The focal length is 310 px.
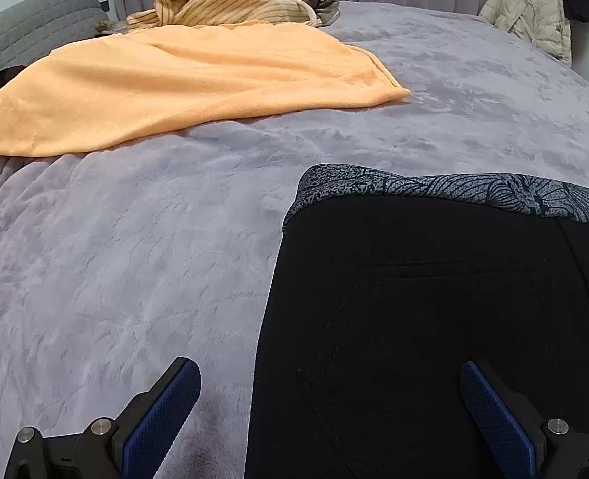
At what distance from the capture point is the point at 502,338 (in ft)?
0.328

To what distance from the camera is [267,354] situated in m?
0.114

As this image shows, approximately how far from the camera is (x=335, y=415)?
9.2cm

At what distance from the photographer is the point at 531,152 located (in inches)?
10.69

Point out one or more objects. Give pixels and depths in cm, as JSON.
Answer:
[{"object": "patterned grey waistband", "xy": [473, 189], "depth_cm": 14.3}, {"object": "orange cloth", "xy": [183, 81], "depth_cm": 37.6}]

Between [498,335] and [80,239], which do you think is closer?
[498,335]

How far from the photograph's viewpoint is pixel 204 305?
18.5 cm

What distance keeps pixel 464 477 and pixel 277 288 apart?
0.344 feet

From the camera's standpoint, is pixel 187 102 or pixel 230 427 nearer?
pixel 230 427

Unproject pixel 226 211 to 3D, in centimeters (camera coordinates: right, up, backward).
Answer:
(-5.4, 2.3, -24.6)

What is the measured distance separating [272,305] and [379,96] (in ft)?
1.044

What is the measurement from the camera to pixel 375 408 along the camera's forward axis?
3.62 inches

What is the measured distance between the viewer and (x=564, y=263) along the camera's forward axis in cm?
11.6

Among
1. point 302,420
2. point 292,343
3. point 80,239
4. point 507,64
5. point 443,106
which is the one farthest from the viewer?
point 507,64

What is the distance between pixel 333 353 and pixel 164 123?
0.344m

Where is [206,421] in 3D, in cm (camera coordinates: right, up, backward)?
(-4.7, -9.0, -13.5)

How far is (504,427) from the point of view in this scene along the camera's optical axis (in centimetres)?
6.1

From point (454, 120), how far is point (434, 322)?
0.306 meters
